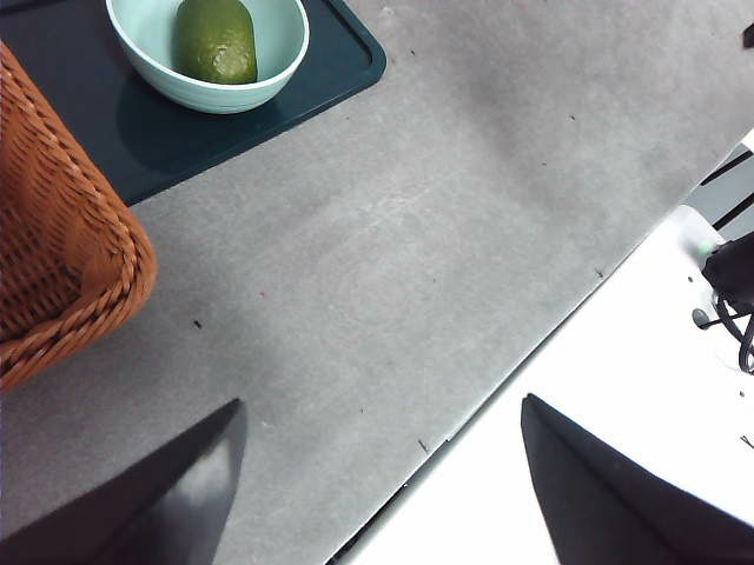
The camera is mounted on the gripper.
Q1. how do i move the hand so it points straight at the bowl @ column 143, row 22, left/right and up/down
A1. 6.3in to the left / 4.2in up

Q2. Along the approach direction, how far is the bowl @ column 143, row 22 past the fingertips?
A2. Approx. 11.3in

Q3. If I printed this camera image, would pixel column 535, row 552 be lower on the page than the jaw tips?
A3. Yes

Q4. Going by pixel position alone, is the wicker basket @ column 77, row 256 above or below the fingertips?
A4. Above

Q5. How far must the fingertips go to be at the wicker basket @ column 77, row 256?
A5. Approx. 9.4in

